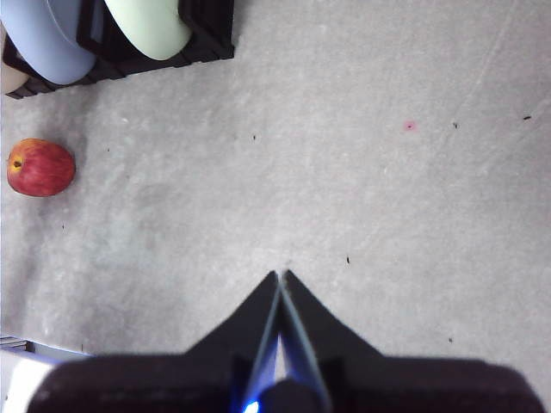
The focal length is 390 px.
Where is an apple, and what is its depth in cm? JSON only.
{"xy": [40, 168], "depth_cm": 47.6}
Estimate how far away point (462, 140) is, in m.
0.33
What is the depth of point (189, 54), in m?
0.45
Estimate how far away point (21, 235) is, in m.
0.56
